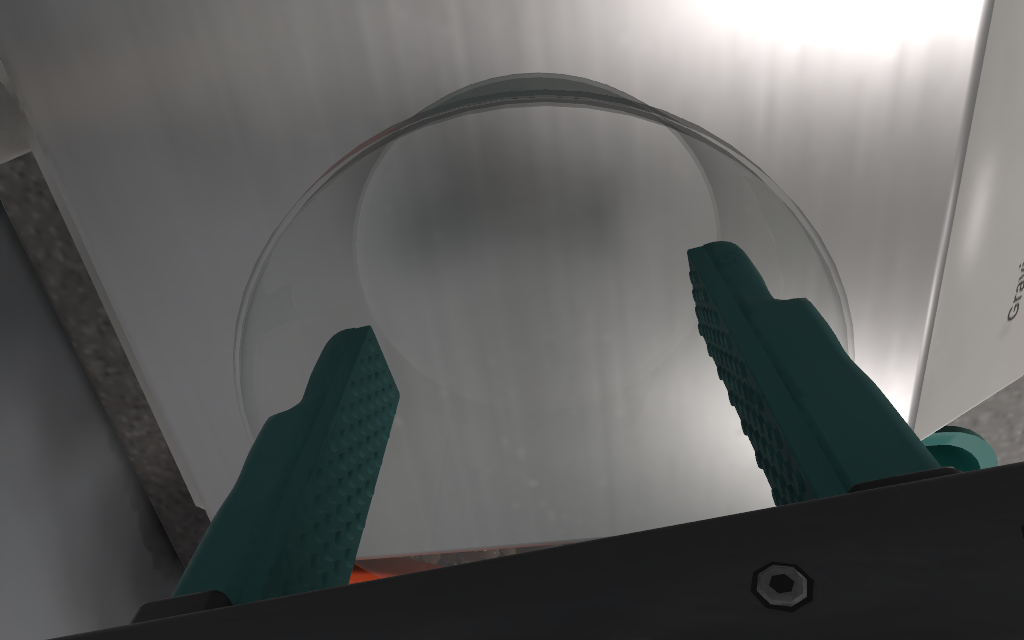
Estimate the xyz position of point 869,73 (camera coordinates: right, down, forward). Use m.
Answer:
(0.083, -0.057, 0.160)

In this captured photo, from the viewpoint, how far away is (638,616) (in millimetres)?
57

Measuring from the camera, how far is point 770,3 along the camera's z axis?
0.153 meters

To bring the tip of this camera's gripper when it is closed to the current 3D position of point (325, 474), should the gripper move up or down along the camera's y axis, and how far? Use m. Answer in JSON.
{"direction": "down", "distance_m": 0.024}

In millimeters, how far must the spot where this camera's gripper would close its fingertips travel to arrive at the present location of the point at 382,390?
36

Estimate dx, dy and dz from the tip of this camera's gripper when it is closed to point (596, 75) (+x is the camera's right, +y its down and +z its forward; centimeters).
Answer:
(1.5, -5.8, 0.9)

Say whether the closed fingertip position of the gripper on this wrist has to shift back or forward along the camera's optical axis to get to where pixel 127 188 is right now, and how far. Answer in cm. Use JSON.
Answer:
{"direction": "forward", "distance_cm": 2.4}

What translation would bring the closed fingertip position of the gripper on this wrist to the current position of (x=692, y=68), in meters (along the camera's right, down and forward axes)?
(0.037, -0.059, 0.008)

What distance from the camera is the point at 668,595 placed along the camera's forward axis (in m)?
0.058

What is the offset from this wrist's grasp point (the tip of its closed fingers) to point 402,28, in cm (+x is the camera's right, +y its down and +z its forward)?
(-3.0, -6.7, 0.5)

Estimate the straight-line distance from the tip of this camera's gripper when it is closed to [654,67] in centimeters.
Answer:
6.6

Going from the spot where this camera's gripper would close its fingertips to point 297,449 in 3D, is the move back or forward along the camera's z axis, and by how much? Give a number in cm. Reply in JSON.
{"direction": "back", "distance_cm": 3.7}

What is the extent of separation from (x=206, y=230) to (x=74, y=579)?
0.742ft

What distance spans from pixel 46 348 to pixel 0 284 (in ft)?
0.116

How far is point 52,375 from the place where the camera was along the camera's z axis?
1.027 ft

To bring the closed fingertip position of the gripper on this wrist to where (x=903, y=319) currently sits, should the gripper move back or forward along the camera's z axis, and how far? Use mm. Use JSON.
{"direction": "forward", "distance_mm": 38}

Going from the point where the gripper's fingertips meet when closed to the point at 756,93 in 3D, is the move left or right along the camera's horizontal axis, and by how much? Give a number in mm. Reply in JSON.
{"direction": "right", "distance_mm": 52}

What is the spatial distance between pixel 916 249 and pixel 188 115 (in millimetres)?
187

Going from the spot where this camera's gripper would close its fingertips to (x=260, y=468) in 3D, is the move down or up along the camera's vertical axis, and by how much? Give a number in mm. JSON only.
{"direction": "down", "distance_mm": 23}

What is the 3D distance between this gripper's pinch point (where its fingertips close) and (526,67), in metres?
0.060
